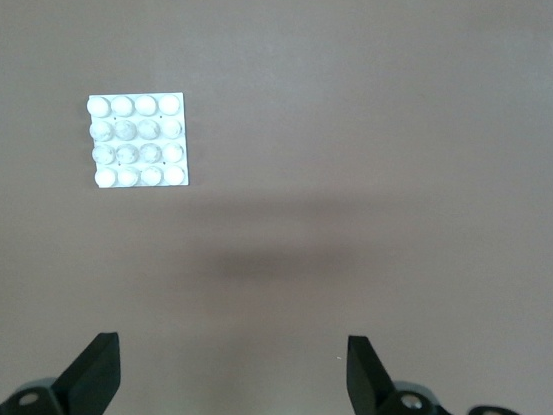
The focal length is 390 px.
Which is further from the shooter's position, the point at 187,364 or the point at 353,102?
the point at 187,364

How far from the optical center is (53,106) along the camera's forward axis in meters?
0.518

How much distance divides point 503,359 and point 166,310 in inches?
21.47

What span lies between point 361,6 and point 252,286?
422 mm

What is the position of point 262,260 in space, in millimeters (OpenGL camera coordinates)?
(-21, -79, -580)

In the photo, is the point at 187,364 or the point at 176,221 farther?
the point at 187,364

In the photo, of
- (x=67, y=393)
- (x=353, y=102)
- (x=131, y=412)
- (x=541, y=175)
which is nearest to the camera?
(x=67, y=393)

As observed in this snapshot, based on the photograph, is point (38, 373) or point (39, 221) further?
point (38, 373)

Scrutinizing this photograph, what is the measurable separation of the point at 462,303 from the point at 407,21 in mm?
426

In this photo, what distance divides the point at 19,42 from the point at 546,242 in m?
0.809

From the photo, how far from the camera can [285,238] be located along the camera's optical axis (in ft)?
1.886

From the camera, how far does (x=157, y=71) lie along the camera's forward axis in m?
0.517

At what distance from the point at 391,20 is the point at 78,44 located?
0.422 metres

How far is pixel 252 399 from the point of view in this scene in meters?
0.629

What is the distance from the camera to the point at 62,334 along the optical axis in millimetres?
588

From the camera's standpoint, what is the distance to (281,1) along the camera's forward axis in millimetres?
506

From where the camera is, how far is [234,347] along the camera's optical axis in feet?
1.994

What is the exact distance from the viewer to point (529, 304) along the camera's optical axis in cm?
61.9

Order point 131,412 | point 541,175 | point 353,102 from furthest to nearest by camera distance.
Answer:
point 131,412
point 541,175
point 353,102

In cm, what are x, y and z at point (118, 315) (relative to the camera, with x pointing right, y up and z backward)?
(-24.3, -16.6, -58.6)

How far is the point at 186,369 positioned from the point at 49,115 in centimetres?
43.1

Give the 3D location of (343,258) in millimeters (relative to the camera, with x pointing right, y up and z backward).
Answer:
(100, -77, -587)

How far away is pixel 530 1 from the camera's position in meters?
0.524
